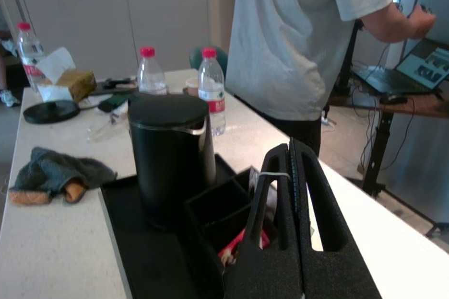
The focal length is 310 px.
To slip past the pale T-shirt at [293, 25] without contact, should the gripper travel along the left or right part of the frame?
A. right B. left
B
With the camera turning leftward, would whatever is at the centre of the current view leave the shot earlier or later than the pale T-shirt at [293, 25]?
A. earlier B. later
B
